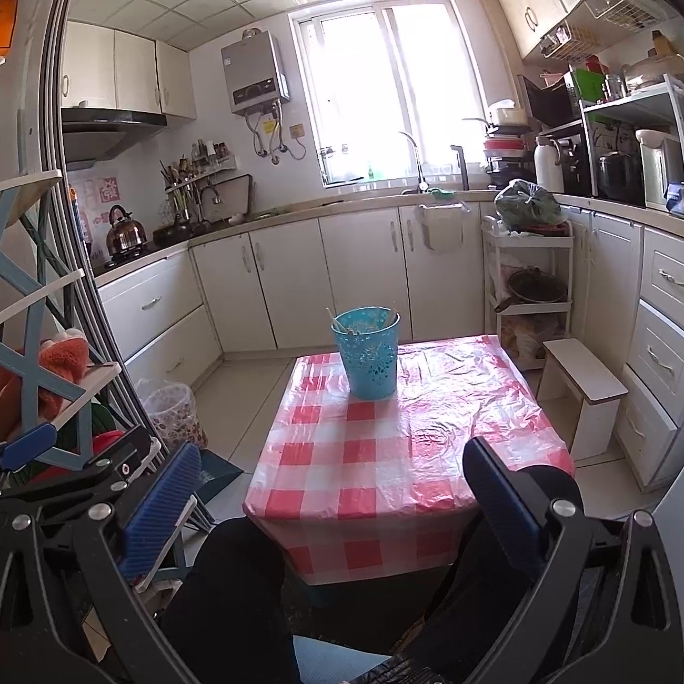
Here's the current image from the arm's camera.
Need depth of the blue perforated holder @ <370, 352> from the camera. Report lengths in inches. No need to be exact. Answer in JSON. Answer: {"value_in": 24}
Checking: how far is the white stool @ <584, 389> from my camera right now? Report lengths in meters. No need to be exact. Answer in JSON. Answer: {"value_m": 0.74}
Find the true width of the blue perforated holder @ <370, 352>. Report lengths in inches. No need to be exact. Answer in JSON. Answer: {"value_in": 5}
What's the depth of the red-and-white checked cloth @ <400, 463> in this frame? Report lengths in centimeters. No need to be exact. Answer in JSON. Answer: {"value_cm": 49}
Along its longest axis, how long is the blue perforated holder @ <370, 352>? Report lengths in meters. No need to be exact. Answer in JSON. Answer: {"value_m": 0.20}
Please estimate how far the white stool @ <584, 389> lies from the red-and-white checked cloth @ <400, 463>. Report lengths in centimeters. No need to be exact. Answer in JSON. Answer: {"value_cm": 69}
